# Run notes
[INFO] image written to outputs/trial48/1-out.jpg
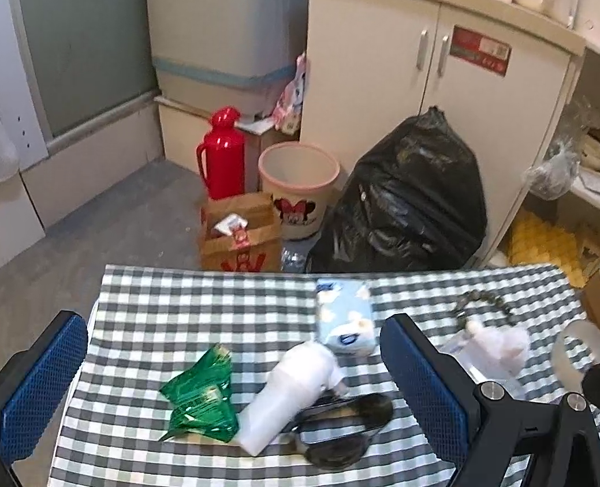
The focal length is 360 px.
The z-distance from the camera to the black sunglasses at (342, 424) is 265 millimeters.
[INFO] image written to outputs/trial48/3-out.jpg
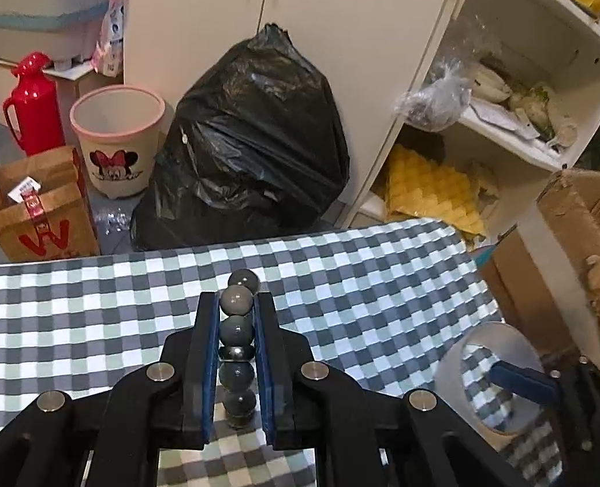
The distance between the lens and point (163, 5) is 624 millimeters.
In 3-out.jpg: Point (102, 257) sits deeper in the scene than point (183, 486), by 60 millimeters.
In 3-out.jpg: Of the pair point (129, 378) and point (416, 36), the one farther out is point (416, 36).
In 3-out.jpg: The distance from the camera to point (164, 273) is 206 millimeters.
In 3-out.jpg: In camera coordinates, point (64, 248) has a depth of 606 millimeters.
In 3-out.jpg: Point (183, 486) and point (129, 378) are 109 millimeters apart.
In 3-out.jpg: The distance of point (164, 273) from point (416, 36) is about 642 millimeters.
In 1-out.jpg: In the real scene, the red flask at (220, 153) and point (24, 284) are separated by 750 millimeters, point to point.
